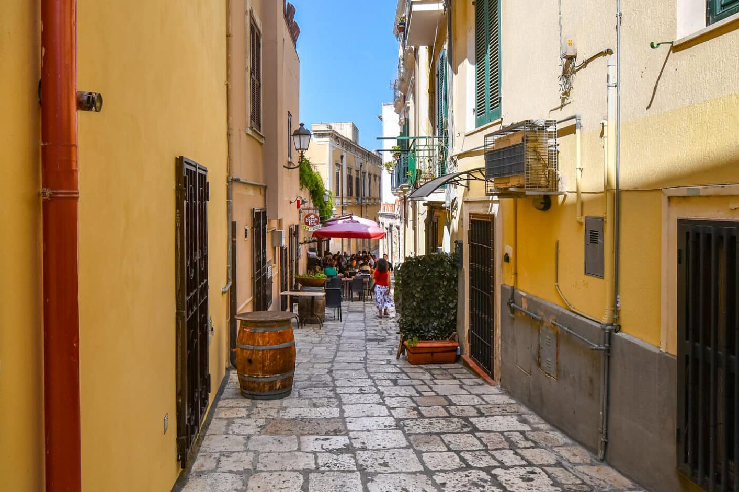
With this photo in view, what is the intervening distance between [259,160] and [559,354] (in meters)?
7.20

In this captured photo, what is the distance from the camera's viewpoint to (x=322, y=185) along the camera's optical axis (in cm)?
3048

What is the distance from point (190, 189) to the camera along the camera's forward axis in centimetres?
600

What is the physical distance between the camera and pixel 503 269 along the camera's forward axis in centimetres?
921

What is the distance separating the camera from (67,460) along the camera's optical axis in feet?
8.71

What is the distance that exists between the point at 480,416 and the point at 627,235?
297 cm

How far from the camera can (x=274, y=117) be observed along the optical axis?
12982 mm

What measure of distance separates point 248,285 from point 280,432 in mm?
4513

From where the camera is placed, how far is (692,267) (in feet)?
14.9

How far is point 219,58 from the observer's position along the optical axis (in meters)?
8.58

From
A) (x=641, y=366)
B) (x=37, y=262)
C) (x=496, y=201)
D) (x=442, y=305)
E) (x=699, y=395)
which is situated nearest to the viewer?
(x=37, y=262)

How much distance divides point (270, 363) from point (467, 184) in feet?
15.2

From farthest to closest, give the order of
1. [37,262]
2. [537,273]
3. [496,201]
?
[496,201]
[537,273]
[37,262]

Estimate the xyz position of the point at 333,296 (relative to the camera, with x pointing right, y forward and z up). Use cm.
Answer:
(-87, 1677, -124)

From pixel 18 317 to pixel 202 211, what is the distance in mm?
4399

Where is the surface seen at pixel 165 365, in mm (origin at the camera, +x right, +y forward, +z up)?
(-1503, 5145, -880)

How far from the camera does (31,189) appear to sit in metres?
2.49

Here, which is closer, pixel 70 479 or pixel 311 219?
pixel 70 479

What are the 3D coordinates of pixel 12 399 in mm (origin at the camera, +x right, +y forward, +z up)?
(-1183, 2357, -510)

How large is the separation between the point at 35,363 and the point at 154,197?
2322mm

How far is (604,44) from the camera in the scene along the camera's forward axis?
592cm

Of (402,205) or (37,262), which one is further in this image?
(402,205)

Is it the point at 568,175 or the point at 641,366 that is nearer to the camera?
the point at 641,366
